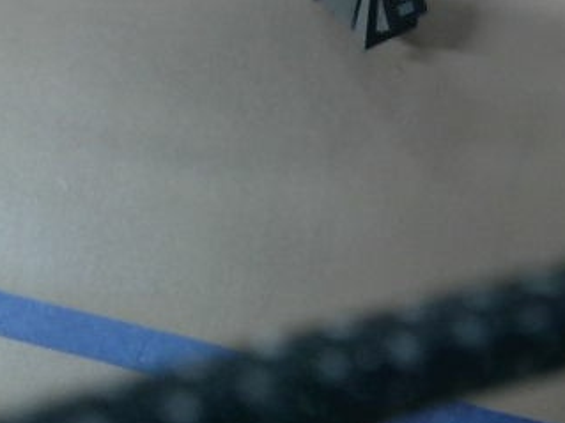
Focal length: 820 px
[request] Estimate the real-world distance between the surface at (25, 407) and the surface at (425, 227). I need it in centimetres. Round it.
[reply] The straight-line distance between the surface at (25, 407) and the surface at (425, 227) is 10 cm.
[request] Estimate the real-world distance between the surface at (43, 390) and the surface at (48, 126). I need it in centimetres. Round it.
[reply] The straight-line distance between the surface at (43, 390) and the surface at (48, 126) is 6 cm.
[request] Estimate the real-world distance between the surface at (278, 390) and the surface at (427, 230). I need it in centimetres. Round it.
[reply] The straight-line distance between the surface at (278, 390) and the surface at (427, 230) is 5 cm.
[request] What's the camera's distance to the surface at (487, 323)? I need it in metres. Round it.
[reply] The z-distance from the camera to the surface at (487, 323) is 0.18 m.
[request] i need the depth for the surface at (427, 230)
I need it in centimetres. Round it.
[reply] Measured from the camera, the surface at (427, 230) is 18 cm away.
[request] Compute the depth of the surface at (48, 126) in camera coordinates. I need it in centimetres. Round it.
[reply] Relative to the camera, the surface at (48, 126) sits at a depth of 20 cm.
